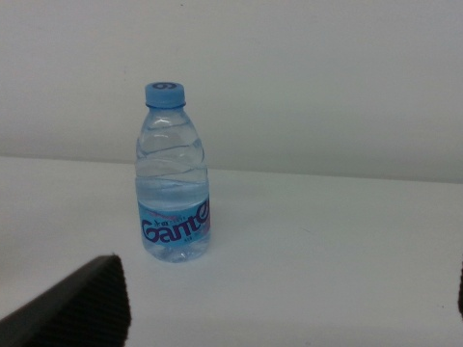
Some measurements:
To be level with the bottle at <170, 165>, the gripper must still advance 266 mm.
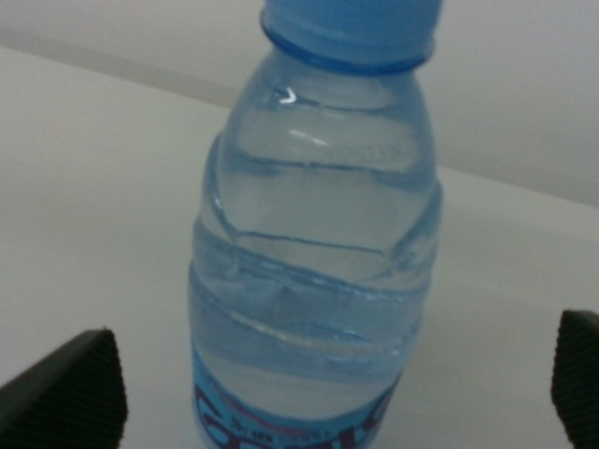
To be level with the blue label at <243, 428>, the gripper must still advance 59 mm.
